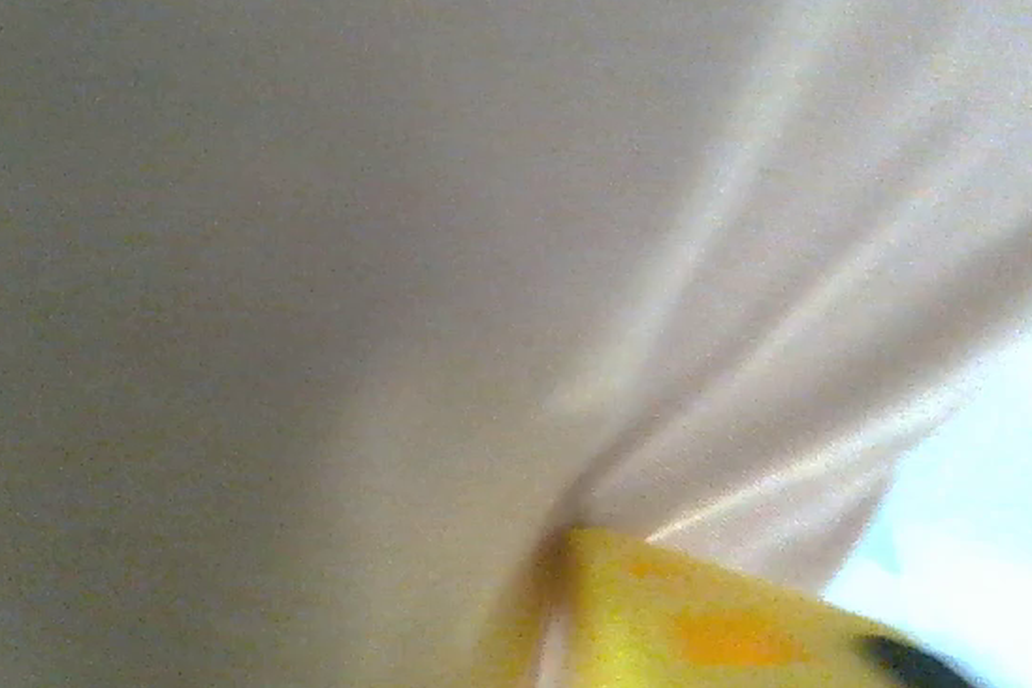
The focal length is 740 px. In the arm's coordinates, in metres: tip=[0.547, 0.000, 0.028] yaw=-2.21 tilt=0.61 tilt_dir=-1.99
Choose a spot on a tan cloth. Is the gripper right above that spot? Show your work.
Tan cloth: pixel (341, 217)
Where the gripper would land: (429, 543)
Offset right in the image ≈ -0.009 m
Offset up in the image ≈ 0.046 m
Image right, in the arm's axes = (cos(yaw), sin(yaw)) = (cos(-2.21), sin(-2.21)) = (-0.597, -0.803)
Image up, in the arm's axes = (-sin(yaw), cos(yaw)) = (0.803, -0.597)
Move = offset right * image right + offset up * image up = -0.009 * (-0.597, -0.803) + 0.046 * (0.803, -0.597) = (0.042, -0.020) m
Target = tip + move = (0.547, 0.000) + (0.042, -0.020) = (0.589, -0.020) m
Length of the move = sqrt(0.042^2 + (-0.020)^2) = 0.047 m
Lined up (within 0.02 m)? 0.047 >= 0.02, so no
